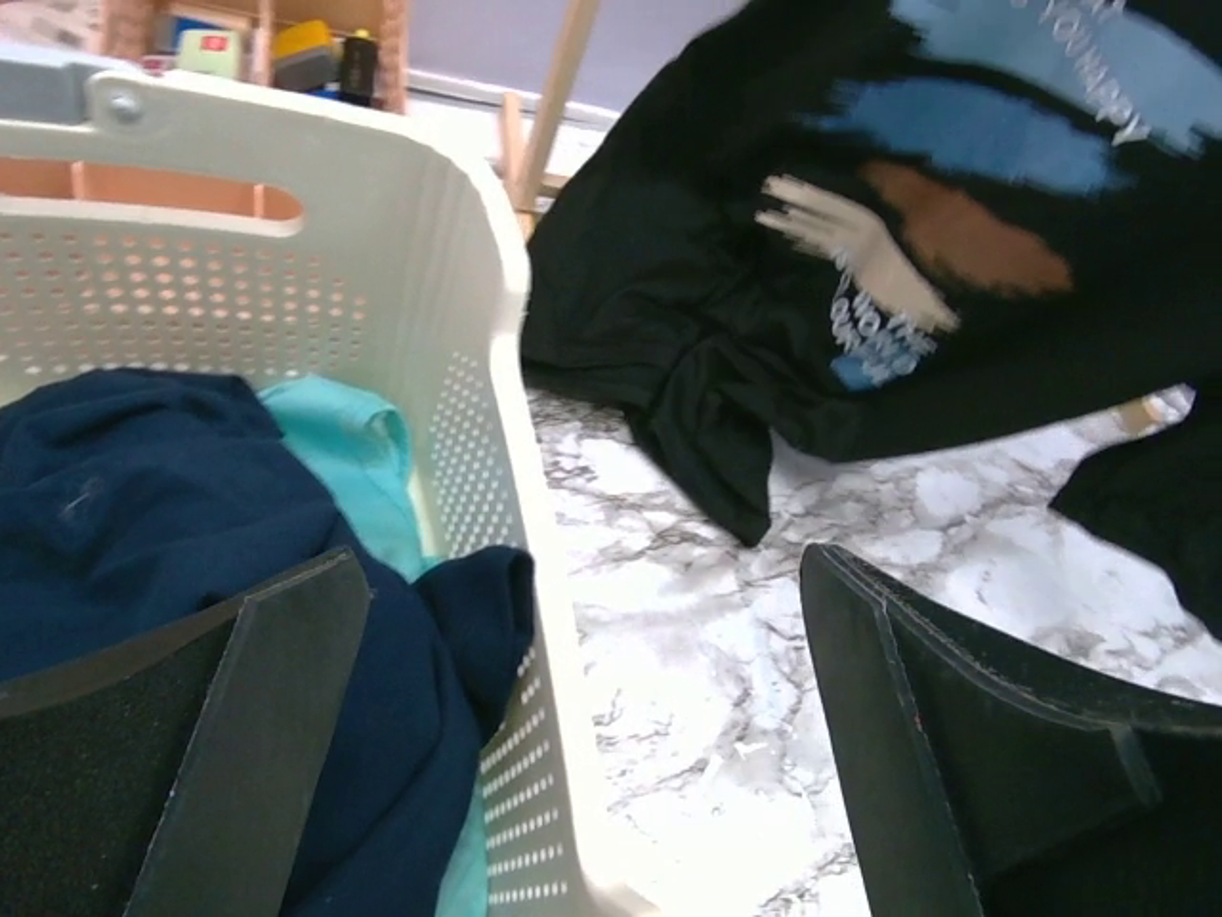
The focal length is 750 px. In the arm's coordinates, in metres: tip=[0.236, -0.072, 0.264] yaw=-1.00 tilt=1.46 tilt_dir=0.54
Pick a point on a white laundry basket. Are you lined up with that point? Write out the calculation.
White laundry basket: pixel (384, 211)
Spot straight below the gripper: (472, 719)
Error right in the image ≈ -0.063 m
Error up in the image ≈ 0.200 m
Image right, in the arm's axes = (cos(yaw), sin(yaw)) = (cos(-1.00), sin(-1.00)) = (0.540, -0.841)
Image up, in the arm's axes = (-sin(yaw), cos(yaw)) = (0.841, 0.540)
Move = error right × image right + error up × image up = -0.063 × (0.540, -0.841) + 0.200 × (0.841, 0.540) = (0.134, 0.161) m
Goal = tip + move = (0.236, -0.072) + (0.134, 0.161) = (0.370, 0.089) m
Distance to move = √(0.134² + 0.161²) = 0.209 m
Lined up (within 0.02 m)? 0.209 ≥ 0.02, so no
